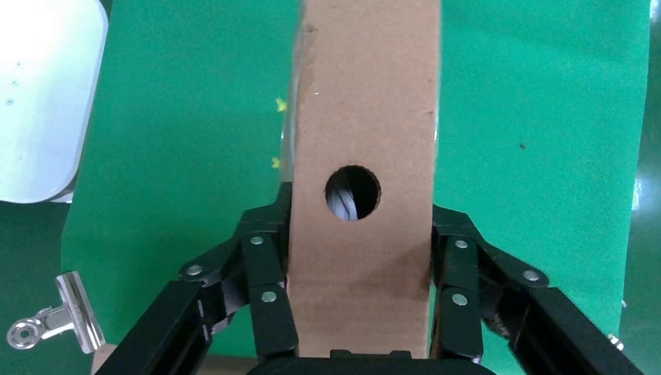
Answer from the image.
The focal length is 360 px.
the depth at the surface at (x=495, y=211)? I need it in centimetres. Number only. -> 40.3
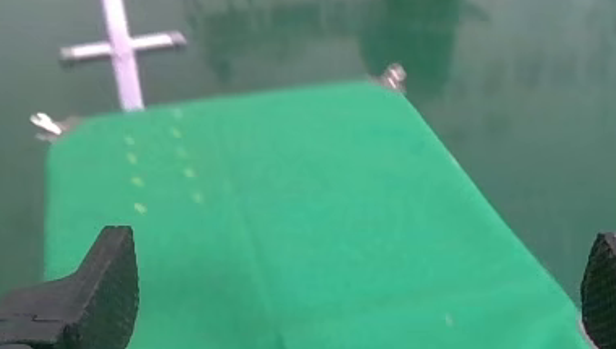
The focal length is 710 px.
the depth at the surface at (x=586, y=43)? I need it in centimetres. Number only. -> 274.8
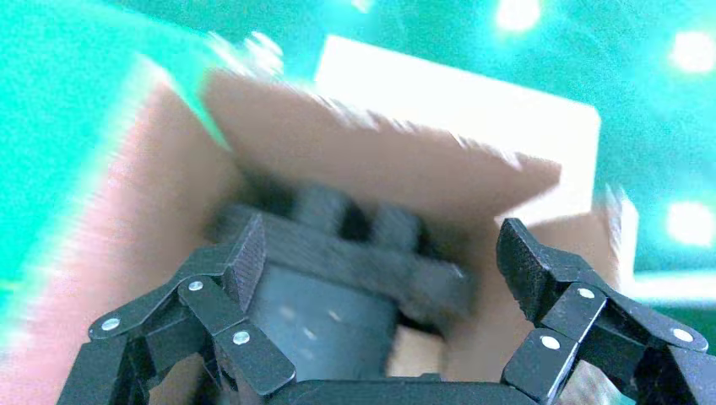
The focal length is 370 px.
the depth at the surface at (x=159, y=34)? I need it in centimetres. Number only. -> 46.0
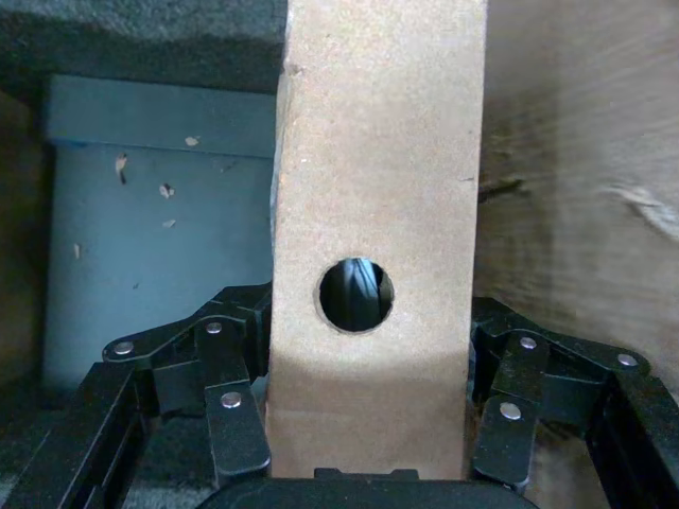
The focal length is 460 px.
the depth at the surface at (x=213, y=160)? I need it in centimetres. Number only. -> 29.0
